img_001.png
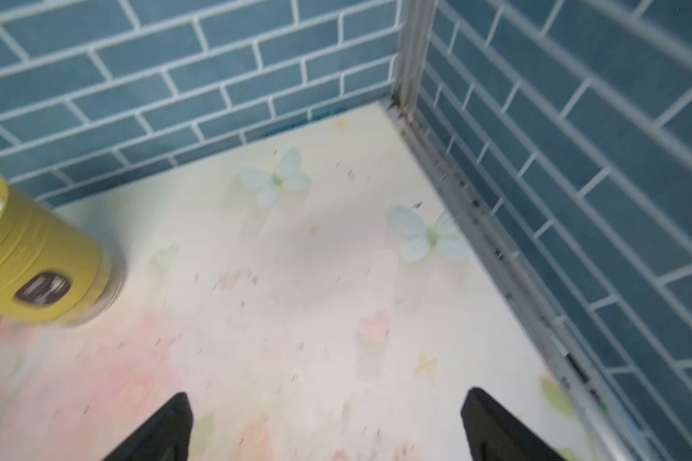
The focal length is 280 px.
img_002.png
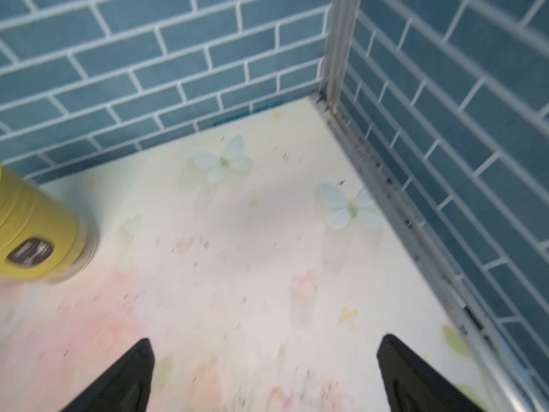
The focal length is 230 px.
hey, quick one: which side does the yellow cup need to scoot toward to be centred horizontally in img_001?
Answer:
right
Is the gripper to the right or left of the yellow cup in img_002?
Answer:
right
